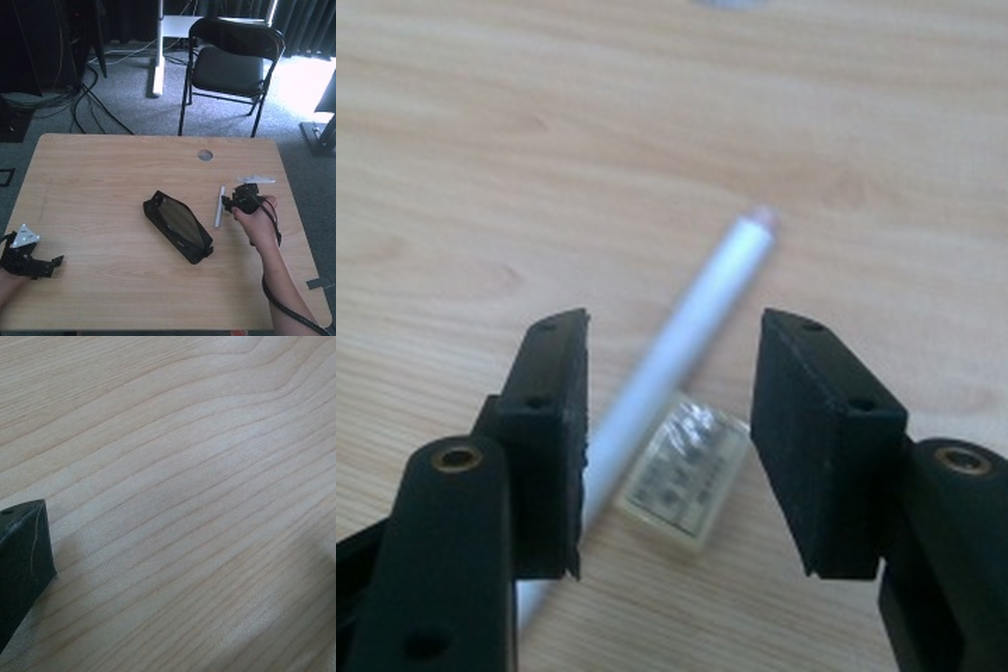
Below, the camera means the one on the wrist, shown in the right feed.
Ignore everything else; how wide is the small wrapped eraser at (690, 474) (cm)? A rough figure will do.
2 centimeters.
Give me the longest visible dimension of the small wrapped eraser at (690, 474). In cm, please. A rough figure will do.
3 centimeters.
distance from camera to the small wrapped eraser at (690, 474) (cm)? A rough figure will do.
14 centimeters.
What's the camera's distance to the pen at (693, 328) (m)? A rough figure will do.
0.16 meters.
